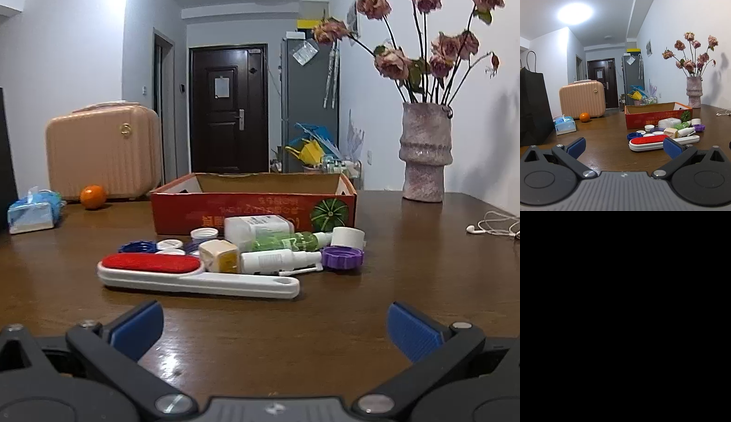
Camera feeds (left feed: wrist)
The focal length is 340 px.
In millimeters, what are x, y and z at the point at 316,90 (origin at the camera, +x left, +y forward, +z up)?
(-525, 3111, 1153)

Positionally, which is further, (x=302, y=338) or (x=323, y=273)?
(x=323, y=273)

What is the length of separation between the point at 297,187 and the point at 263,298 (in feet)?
1.336

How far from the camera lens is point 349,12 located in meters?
2.259

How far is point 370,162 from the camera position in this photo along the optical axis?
6.679 feet

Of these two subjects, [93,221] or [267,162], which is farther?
[267,162]

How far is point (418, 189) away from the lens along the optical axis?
75.1 centimetres

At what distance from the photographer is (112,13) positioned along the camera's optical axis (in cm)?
256.9

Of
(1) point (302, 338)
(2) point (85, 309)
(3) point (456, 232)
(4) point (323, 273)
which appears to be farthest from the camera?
(3) point (456, 232)

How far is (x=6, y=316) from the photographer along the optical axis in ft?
0.932

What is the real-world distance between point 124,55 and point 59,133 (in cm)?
241.0

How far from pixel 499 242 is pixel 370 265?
265 mm

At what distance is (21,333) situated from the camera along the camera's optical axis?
0.230ft

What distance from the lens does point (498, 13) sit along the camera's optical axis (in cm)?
59.2

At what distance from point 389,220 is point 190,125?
4.704 metres

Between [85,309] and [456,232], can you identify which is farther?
[456,232]

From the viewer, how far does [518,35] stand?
537 mm

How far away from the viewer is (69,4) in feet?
8.322

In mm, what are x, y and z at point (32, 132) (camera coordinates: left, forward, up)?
(2274, 2827, 798)

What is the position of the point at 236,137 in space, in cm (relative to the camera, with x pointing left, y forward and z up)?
(35.3, 496.1, 106.8)

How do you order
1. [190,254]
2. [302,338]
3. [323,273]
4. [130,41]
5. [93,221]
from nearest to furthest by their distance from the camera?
[302,338]
[323,273]
[190,254]
[93,221]
[130,41]

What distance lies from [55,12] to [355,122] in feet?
10.039

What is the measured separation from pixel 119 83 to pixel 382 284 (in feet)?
9.832
